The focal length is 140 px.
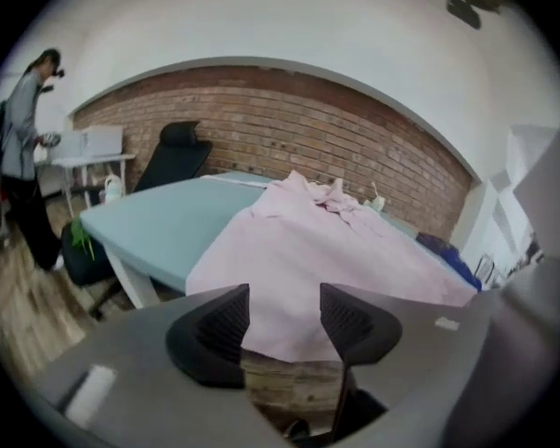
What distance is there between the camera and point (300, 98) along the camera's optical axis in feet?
2.09

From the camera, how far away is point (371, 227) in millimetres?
312

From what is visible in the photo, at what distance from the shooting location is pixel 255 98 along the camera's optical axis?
65.3cm

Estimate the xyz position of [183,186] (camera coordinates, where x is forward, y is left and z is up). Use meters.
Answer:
(0.341, 0.271, 0.103)

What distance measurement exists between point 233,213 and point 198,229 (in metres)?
0.09

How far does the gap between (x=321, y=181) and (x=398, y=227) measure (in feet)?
1.65

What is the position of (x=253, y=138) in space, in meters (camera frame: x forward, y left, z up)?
(0.753, 0.164, 0.510)

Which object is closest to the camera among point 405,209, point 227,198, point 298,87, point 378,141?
point 227,198

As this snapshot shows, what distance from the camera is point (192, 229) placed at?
19.8 centimetres

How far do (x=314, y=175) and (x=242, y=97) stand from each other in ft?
2.16

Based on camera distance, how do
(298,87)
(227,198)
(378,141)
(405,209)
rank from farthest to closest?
(405,209)
(378,141)
(298,87)
(227,198)

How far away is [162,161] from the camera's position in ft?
2.14

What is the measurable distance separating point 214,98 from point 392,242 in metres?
1.15

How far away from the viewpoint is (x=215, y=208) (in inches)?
10.84

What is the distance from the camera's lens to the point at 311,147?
75.2 cm

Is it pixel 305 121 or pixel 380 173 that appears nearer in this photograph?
pixel 305 121

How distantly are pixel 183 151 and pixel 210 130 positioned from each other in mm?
234

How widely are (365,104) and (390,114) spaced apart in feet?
0.63

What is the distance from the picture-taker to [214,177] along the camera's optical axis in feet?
1.60

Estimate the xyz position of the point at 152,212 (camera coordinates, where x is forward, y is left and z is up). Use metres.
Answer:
(0.199, 0.226, 0.018)

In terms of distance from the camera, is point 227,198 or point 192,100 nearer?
point 227,198

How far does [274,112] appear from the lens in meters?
0.69
